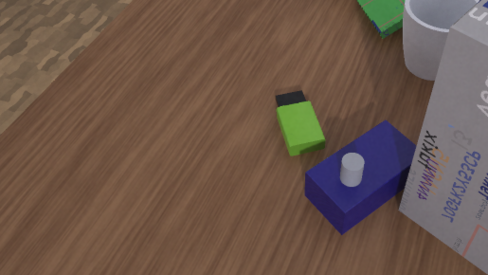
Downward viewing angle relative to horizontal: 51 degrees
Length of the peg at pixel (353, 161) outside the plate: 1.6 cm
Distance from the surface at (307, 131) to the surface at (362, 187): 6.5 cm
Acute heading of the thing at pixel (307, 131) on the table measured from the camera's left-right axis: 78 degrees
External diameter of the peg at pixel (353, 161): 1.3 cm
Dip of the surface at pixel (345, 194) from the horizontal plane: 0 degrees
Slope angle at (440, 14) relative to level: 82 degrees
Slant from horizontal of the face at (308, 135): 0 degrees
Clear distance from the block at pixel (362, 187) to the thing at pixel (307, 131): 2.1 cm
